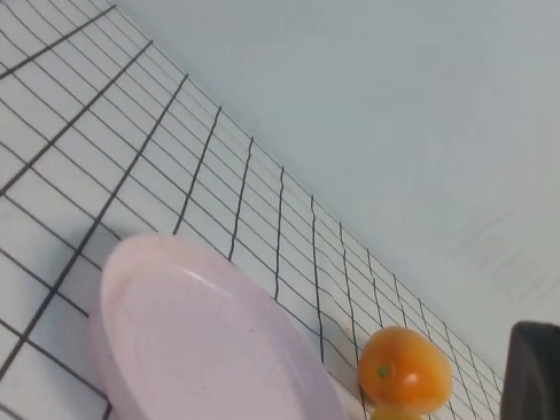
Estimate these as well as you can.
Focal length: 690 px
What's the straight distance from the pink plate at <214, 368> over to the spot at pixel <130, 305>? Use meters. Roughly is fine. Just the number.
0.06
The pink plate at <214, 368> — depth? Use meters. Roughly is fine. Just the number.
0.39
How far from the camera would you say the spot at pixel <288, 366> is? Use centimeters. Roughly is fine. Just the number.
45
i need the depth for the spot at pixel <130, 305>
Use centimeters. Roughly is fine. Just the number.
37
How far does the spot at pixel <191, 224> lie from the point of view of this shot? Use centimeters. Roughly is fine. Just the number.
51
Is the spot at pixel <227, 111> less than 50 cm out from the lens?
No.
